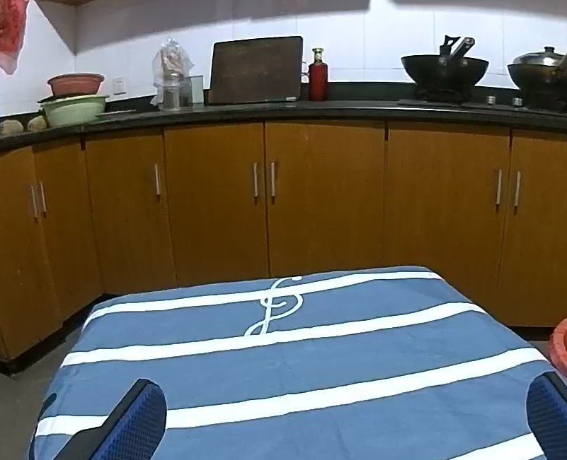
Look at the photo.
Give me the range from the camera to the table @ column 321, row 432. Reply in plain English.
Somewhere near 0.36 meters.

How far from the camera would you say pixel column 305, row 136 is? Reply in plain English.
The camera is 1.33 meters from pixel column 305, row 136.

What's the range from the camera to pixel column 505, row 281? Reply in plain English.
Looks like 1.27 meters.

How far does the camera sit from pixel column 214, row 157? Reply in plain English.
Its depth is about 1.44 meters.

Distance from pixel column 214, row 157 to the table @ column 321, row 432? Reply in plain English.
Around 1.19 meters, point to point.

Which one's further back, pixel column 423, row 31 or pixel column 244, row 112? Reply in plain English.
Pixel column 423, row 31, it's more distant.

